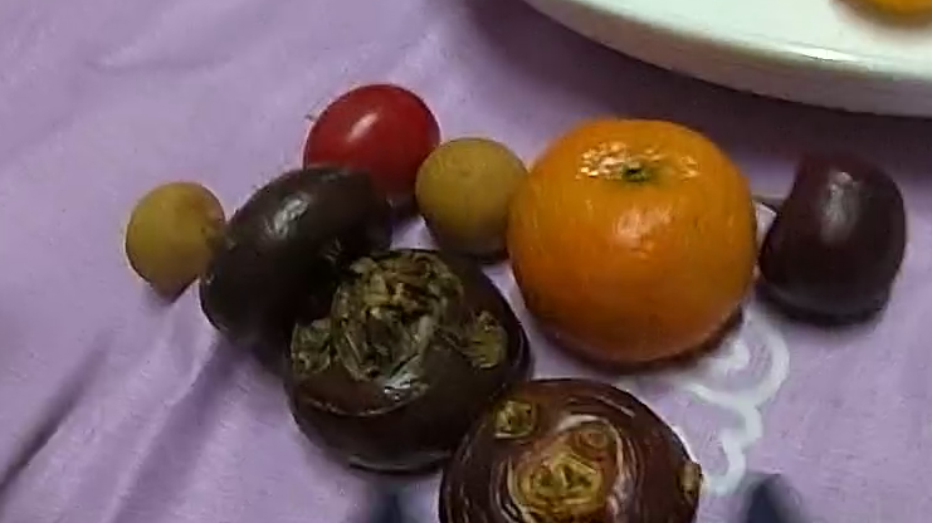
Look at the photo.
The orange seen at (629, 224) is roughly 1.7 inches across.
